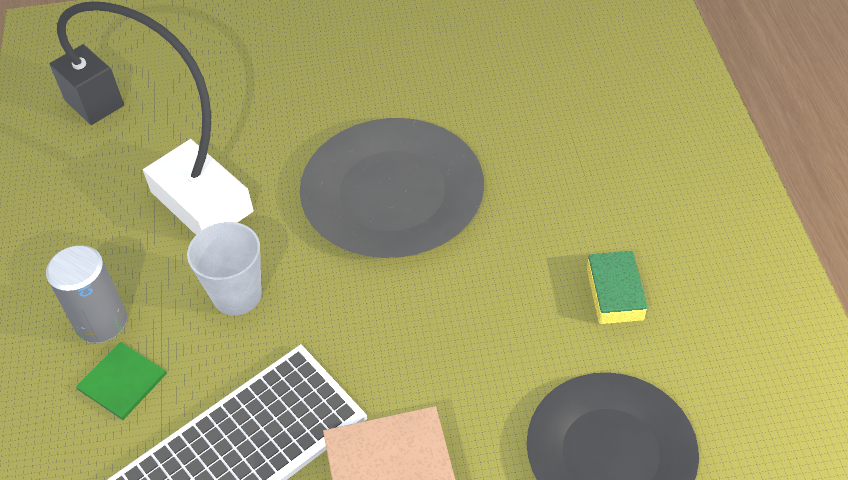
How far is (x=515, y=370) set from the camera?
4.182 feet

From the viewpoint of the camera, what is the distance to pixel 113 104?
1.559 metres

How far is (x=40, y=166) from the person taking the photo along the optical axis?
1.508 metres

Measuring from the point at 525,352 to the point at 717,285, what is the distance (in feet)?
0.873

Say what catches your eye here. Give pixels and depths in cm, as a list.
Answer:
- sponge (616, 287): 130.7 cm
- tile (121, 380): 127.7 cm

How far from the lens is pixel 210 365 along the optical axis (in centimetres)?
129.4

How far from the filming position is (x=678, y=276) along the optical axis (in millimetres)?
1351

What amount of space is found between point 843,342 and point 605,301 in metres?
0.291

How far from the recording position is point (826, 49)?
2.595m

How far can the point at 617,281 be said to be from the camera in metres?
1.312

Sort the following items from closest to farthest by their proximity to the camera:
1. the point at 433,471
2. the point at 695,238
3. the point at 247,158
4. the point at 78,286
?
the point at 433,471
the point at 78,286
the point at 695,238
the point at 247,158

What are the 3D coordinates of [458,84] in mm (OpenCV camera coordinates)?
(52, -233, 1581)

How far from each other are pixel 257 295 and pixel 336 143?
27.8 cm

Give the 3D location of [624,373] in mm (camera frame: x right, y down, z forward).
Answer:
(240, 160, 1267)

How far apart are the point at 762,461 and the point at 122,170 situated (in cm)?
93.3

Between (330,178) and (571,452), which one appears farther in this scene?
(330,178)

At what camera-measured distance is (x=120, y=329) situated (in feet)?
4.336

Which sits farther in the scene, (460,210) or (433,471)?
(460,210)
